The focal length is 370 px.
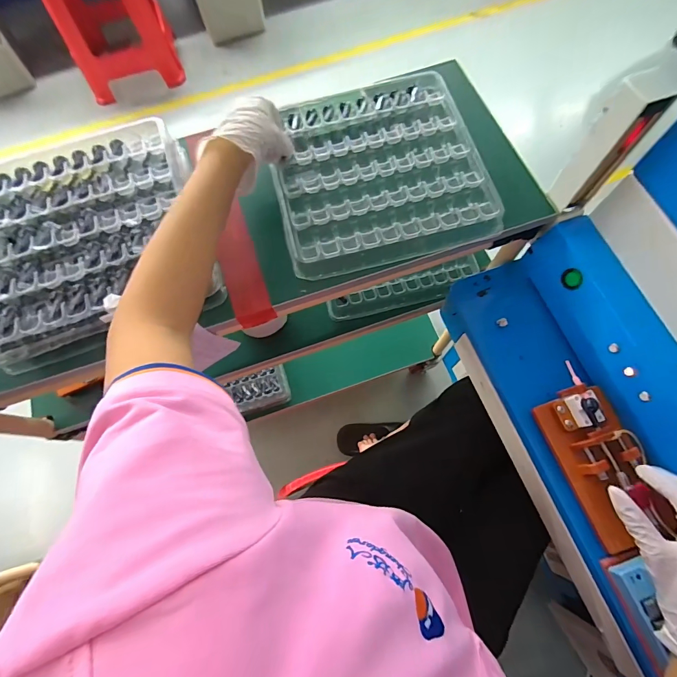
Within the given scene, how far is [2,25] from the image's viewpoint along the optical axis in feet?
5.434

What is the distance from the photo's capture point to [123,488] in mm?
154

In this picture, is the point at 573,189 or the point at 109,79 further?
the point at 109,79

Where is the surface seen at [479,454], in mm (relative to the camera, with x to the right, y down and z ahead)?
(223, 184, 580)

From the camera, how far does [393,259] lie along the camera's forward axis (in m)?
0.444

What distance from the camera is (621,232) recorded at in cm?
42.9

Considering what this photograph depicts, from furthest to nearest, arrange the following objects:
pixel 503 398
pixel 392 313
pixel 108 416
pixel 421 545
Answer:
pixel 392 313
pixel 503 398
pixel 421 545
pixel 108 416

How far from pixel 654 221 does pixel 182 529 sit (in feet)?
1.662

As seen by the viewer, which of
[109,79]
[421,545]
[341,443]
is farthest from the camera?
[109,79]

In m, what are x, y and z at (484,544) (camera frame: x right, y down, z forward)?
(0.221, 0.312, 0.554)

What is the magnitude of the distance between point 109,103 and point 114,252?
165.2cm

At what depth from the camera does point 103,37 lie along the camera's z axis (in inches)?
60.57

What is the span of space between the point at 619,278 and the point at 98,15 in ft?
6.943

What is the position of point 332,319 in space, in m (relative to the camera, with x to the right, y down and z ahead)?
(-0.010, -0.032, 0.622)

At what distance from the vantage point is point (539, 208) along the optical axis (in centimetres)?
47.4

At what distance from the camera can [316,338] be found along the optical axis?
0.641m

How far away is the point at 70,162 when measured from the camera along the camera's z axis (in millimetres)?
454

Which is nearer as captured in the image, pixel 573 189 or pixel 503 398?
pixel 573 189

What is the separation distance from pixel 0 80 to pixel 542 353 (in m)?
2.313

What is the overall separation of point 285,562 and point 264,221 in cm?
54.7

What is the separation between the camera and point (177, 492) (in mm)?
160

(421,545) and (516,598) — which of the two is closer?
(421,545)

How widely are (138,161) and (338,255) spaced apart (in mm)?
296
